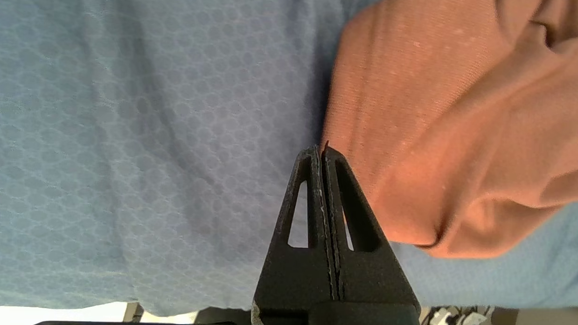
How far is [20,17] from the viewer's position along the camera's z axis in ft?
0.394

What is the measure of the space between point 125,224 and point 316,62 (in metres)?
0.137

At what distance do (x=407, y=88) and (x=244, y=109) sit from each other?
90mm

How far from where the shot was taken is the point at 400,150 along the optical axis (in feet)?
0.562

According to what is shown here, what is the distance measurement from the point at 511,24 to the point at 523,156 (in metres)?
0.098

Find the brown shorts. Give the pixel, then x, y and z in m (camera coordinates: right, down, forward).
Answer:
(461, 134), at (0.117, -0.019, 0.203)

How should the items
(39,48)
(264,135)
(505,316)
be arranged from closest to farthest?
(39,48)
(264,135)
(505,316)

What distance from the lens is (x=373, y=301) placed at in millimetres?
68

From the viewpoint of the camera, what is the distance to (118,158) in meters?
0.142

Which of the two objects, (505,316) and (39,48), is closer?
(39,48)

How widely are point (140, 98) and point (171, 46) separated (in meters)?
0.029

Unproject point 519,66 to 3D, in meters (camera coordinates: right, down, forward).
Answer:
(0.154, -0.064, 0.199)

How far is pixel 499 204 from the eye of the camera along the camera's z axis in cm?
24.3

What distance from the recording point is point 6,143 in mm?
130

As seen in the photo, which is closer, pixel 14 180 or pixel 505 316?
pixel 14 180

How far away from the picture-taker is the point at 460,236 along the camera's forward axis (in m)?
0.222

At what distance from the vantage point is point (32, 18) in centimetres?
12.1

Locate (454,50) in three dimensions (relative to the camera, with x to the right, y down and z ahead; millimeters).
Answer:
(92, -62, 166)
